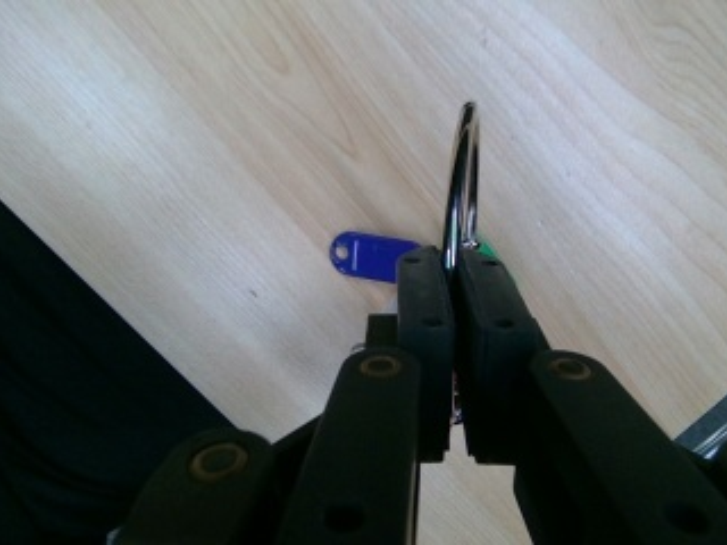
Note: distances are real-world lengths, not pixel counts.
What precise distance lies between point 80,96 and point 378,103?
0.431 feet

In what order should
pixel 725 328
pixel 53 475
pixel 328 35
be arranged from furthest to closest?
pixel 53 475 > pixel 725 328 > pixel 328 35

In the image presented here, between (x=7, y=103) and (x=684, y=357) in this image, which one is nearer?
(x=7, y=103)

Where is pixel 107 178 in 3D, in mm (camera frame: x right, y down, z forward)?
(-115, -43, 233)

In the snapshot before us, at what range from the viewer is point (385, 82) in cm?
22.8

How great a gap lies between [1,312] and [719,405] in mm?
380

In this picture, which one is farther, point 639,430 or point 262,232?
point 262,232

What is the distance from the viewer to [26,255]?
0.805ft

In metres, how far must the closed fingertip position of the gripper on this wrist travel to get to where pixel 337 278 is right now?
0.134

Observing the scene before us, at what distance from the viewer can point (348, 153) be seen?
0.763ft

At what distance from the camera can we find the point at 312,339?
247 millimetres

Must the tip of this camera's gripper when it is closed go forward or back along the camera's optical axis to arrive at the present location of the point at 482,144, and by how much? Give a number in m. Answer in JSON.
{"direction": "forward", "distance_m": 0.122}

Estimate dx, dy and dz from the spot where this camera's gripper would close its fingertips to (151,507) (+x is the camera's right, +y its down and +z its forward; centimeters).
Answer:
(-4.0, 1.8, -5.9)

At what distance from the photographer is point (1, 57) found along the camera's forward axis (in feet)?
0.739

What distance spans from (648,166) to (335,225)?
0.159 metres

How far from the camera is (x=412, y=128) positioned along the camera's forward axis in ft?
0.758

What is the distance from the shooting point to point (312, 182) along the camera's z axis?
0.770ft

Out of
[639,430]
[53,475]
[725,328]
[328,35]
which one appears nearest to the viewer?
[639,430]

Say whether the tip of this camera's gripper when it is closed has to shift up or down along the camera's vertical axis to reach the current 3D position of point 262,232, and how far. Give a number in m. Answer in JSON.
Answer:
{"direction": "up", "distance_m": 0.025}

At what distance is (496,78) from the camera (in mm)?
228

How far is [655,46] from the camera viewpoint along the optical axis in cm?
22.6

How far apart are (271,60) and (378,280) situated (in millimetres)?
111

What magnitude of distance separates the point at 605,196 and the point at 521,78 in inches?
2.83

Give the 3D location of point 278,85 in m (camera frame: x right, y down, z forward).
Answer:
(-0.038, -0.085, 0.228)

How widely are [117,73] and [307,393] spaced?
0.561 feet

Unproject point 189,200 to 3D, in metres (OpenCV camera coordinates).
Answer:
(-0.079, -0.033, 0.235)

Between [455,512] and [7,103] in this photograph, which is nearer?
[7,103]
